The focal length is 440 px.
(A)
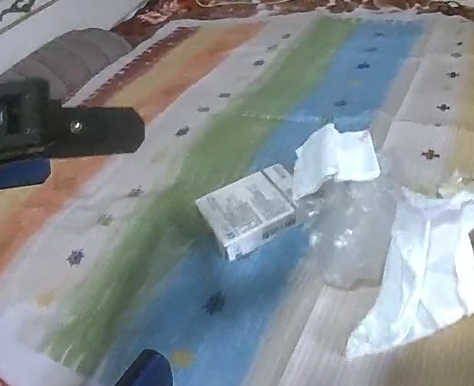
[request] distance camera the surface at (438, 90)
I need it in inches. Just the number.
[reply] 22
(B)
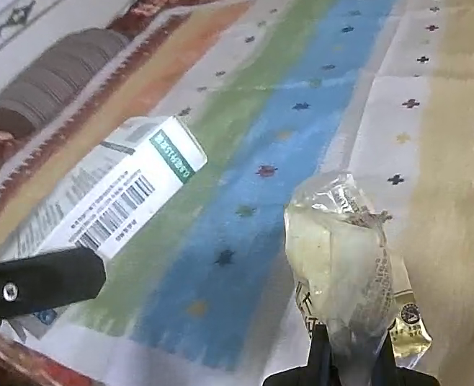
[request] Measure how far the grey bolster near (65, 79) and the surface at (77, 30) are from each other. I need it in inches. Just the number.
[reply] 13
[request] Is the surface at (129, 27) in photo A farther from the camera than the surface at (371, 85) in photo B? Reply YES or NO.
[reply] YES.
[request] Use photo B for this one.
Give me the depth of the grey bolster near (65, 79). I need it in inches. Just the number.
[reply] 39
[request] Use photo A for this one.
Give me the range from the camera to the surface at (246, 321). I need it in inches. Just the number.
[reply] 14
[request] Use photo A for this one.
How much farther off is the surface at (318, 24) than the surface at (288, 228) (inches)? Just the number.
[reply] 17
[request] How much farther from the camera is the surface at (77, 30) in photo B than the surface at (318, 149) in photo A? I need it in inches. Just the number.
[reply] 33
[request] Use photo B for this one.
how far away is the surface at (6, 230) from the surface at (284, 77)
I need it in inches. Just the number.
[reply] 19
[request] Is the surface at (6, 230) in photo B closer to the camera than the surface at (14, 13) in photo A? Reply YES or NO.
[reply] YES.
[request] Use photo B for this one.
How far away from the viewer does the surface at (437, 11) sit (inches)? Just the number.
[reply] 25
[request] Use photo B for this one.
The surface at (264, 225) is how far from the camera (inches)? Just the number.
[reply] 17
